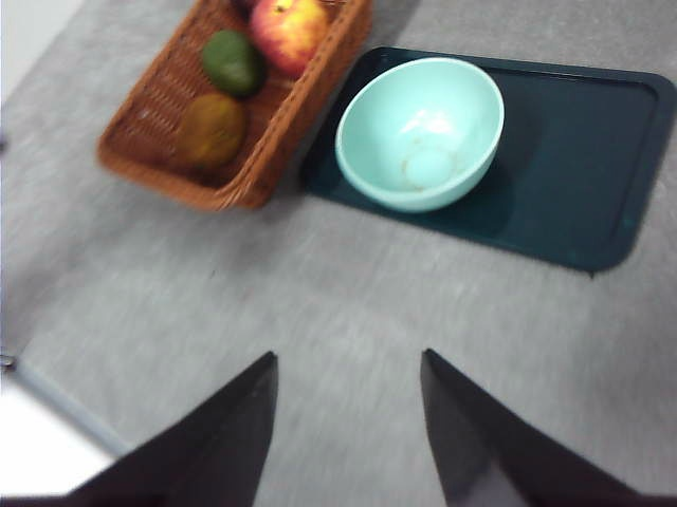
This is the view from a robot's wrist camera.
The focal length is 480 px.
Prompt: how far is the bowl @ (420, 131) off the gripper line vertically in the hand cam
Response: Up: 22mm

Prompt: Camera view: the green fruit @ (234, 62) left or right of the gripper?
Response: Left

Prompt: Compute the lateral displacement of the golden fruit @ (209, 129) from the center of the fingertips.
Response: Left: 127mm

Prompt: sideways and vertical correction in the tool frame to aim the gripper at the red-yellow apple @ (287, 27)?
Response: Left: 52mm, then up: 104mm

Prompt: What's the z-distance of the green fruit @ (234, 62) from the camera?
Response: About 453mm

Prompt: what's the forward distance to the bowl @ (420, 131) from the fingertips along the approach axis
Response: About 301mm

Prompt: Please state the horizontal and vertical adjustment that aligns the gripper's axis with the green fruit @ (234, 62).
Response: Left: 106mm, then up: 75mm

